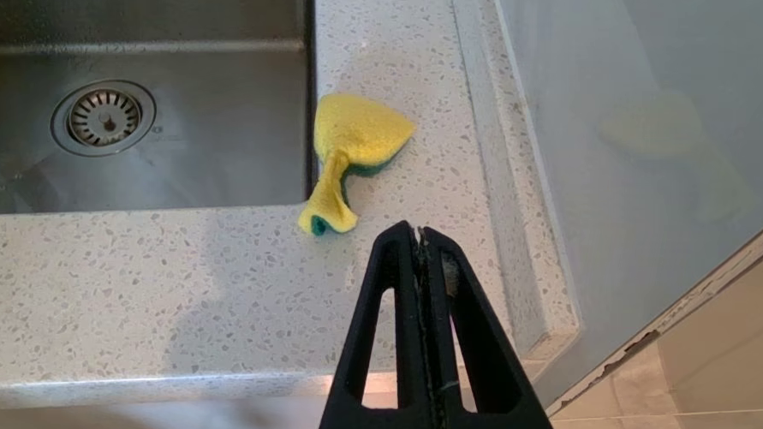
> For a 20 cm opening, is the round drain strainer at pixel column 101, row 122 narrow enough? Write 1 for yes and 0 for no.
1
